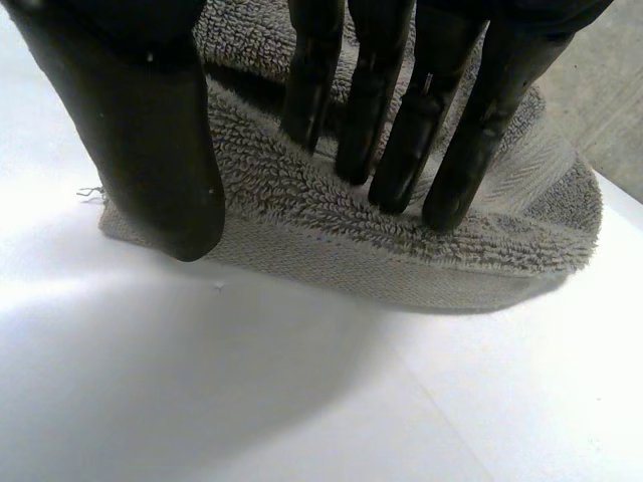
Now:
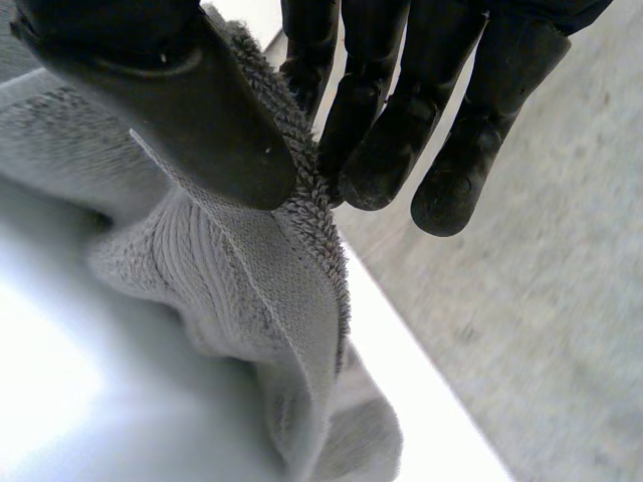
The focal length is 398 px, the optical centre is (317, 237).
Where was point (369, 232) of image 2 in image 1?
[584, 115]
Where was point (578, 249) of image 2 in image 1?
out of view
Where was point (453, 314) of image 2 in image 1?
out of view
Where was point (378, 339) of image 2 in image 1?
out of view
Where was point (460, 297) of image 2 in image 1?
out of view
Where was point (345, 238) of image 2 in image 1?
[546, 132]
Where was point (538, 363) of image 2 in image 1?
out of view
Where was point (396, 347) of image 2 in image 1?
out of view
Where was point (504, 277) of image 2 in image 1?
out of view
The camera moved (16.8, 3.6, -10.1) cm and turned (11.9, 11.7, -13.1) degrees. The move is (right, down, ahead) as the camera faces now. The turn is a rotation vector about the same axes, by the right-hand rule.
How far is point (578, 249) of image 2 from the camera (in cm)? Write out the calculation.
In image 1: out of view, so can't triangulate
Depth ≈ 51.8 cm
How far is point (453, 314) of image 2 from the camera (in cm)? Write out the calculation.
In image 1: out of view, so can't triangulate
Depth ≈ 59.7 cm
